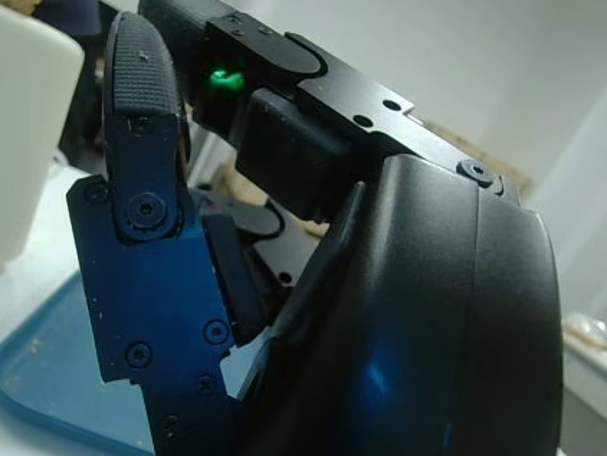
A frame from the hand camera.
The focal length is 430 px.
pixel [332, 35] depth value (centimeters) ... 332.0
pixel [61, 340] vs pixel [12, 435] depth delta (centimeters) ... 7.4
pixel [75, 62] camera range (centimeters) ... 27.2
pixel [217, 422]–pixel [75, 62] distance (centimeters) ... 27.7
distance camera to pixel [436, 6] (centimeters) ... 337.1
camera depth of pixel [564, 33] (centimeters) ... 357.6
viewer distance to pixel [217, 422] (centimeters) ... 7.2
